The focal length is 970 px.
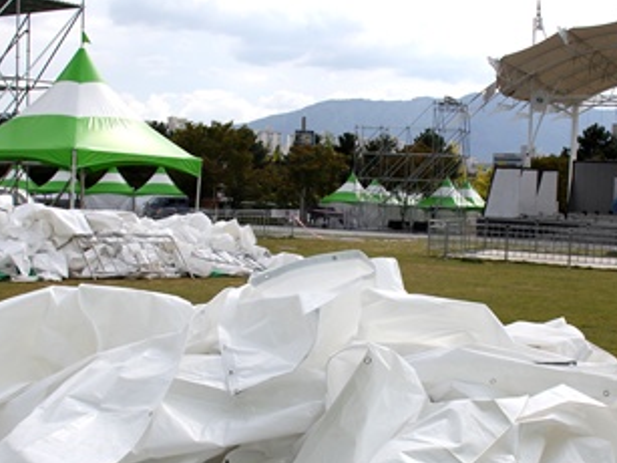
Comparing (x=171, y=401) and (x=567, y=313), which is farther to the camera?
(x=567, y=313)

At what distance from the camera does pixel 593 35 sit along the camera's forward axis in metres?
39.5

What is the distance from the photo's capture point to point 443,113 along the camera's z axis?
175 feet

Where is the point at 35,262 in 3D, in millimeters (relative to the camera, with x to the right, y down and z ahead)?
(-4502, 528, 16411)

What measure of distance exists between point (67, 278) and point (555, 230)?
70.9ft

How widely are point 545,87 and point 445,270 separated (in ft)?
88.0

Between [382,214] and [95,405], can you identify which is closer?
[95,405]

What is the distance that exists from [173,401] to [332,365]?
0.59 meters

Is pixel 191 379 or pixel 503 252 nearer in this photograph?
pixel 191 379

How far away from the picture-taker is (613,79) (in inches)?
1765

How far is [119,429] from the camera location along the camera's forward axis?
335 cm

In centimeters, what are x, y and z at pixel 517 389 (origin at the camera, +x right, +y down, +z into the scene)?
(80, 60, 363)

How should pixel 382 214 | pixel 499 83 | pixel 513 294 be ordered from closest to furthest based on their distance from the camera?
pixel 513 294
pixel 499 83
pixel 382 214

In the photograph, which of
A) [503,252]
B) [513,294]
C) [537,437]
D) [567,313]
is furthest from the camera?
[503,252]

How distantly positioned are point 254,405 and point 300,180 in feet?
200

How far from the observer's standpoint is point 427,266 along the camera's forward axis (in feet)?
72.3

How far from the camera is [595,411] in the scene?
327 centimetres

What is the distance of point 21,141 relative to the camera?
20247 millimetres

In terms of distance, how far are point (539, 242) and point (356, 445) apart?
2393 centimetres

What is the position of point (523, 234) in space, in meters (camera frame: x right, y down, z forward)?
(6.23, 0.08, 27.80)

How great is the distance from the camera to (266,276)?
4384 mm

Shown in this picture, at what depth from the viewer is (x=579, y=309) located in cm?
1325

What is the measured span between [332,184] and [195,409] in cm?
6232
